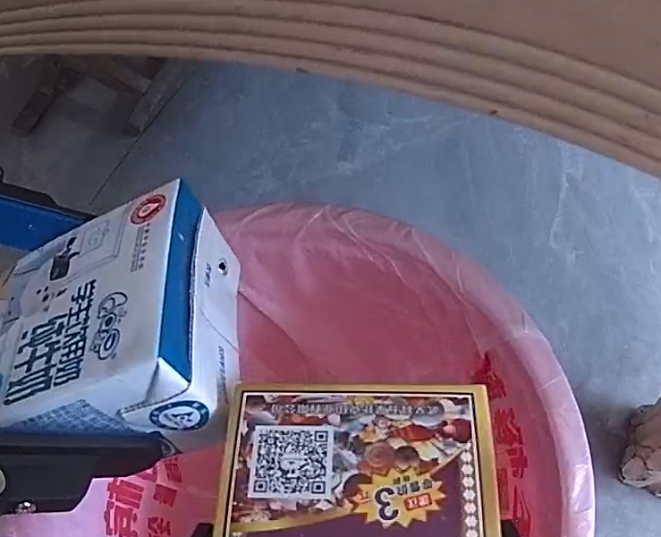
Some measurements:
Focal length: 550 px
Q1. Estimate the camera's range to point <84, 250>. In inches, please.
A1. 5.6

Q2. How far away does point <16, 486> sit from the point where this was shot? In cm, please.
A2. 9.8

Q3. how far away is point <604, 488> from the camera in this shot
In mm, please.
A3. 398

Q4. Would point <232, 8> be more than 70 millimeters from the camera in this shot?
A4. Yes.

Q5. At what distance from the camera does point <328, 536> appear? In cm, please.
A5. 9.9

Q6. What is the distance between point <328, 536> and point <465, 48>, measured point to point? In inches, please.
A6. 4.7

